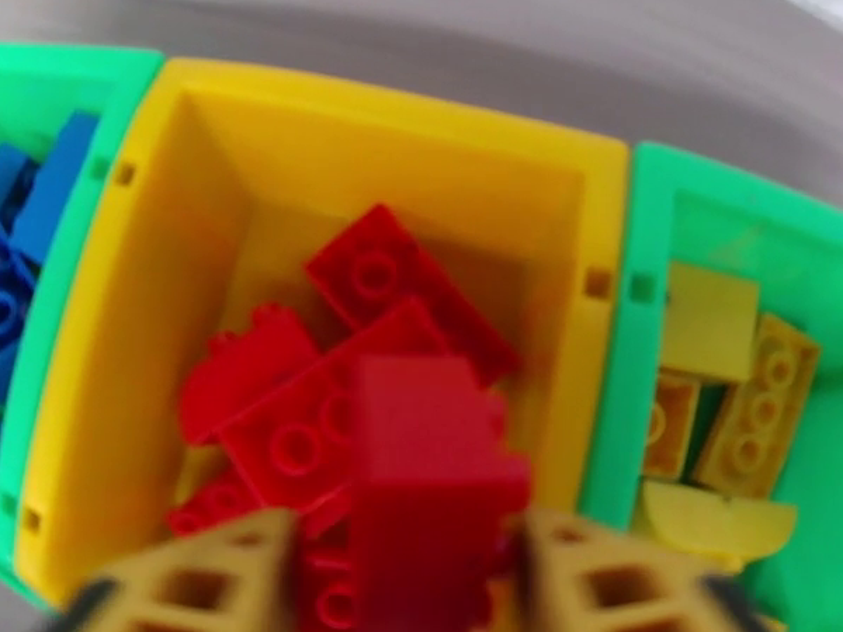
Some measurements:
1. From fingertips to the bins located at <391, 101>, what's the distance in centimeters?
9.4 centimetres
